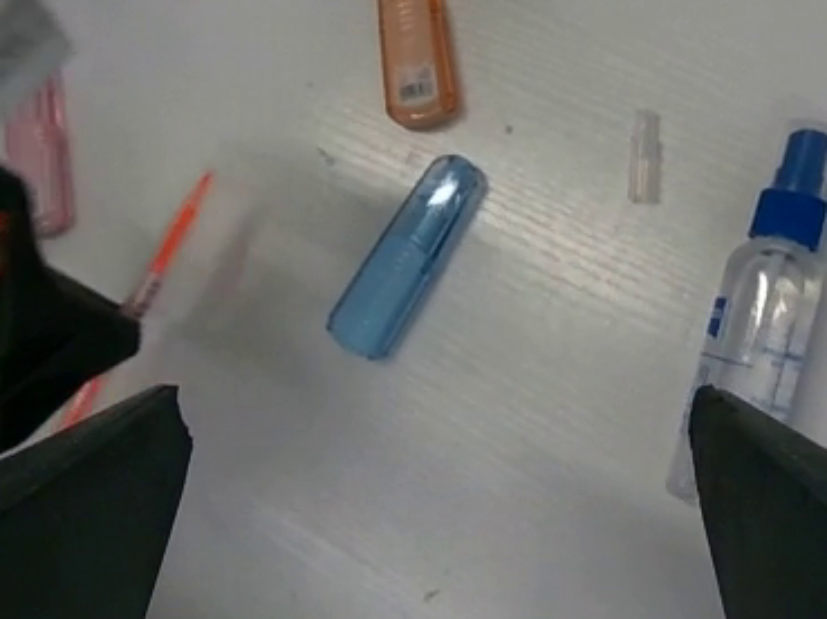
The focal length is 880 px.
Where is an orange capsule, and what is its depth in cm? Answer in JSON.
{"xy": [422, 99], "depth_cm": 33.2}
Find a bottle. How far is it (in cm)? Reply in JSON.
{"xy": [767, 303], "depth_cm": 28.1}
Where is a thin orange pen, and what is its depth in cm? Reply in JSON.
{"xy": [184, 223], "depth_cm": 37.2}
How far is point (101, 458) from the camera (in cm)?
11.6
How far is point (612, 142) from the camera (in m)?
0.323
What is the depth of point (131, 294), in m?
0.378
